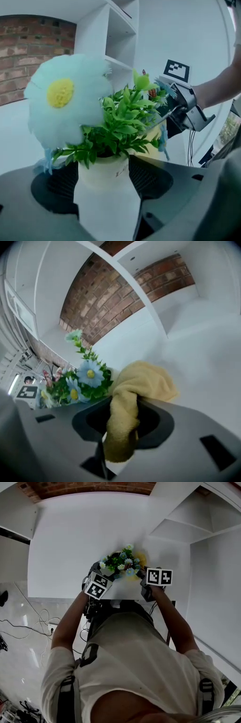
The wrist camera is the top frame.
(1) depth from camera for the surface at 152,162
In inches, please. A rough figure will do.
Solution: 3
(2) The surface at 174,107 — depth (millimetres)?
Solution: 150
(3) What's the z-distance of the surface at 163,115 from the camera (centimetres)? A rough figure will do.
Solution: 15
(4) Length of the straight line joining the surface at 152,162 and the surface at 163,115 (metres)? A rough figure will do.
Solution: 0.11
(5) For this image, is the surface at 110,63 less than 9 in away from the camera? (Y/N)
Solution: N
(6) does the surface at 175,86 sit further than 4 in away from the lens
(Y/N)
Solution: Y
